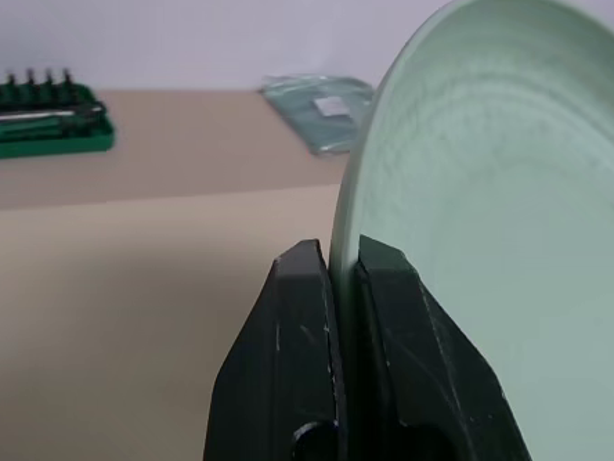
Query: In terms of distance from the camera, does the point at 380,335 exceed the point at 517,201? Yes or no?
Result: no
Query: How much distance lies between the point at 517,54 and the point at 380,335, point to point?
Result: approximately 124 millimetres
Query: How much more depth does the point at 517,54 have than the point at 213,429?
Result: approximately 100 millimetres
Query: So how far away from us is the point at 504,94 in this picture?
Result: approximately 161 millimetres
Query: The point at 520,335 to the point at 504,94, how far?
Result: approximately 70 millimetres
